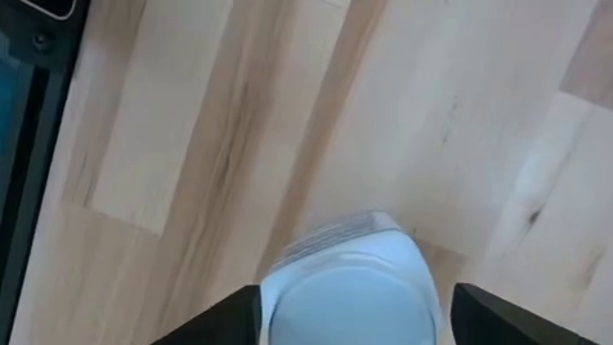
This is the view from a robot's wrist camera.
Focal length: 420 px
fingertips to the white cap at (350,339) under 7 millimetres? No.
